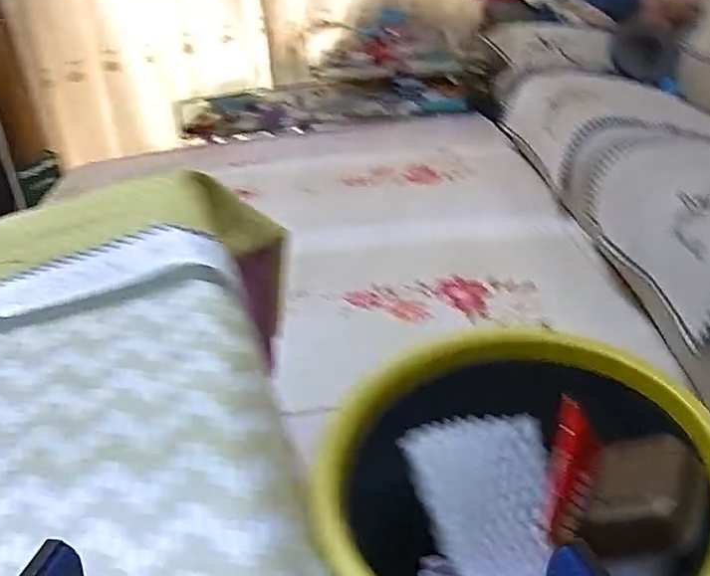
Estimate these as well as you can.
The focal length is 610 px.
[request] Do you have the white sheet in sight?
[reply] Yes
[request] camera to pixel (x=388, y=392) distance pls
A rough figure will do.
[reply] Approximately 358 millimeters
[request] Can you see the bin?
[reply] Yes
[request] Let me know the depth of pixel (x=21, y=346). A rough figure will do.
[reply] Approximately 347 millimeters
[request] how far pixel (x=445, y=421) from the red wrapper located at (x=574, y=465)
A rough figure will do.
[reply] Approximately 93 millimeters
[request] Point to a brown box.
[reply] (x=643, y=480)
